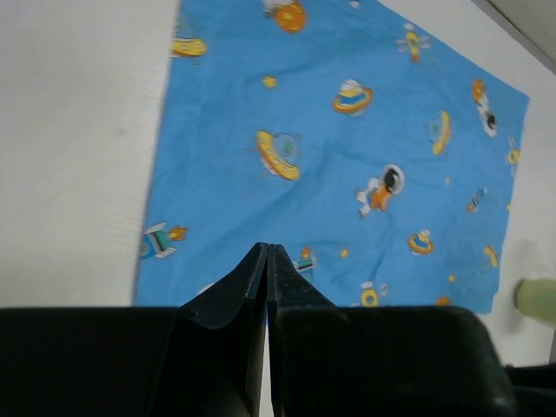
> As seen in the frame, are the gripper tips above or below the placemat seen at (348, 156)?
Below.
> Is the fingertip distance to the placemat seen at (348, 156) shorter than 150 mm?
No.
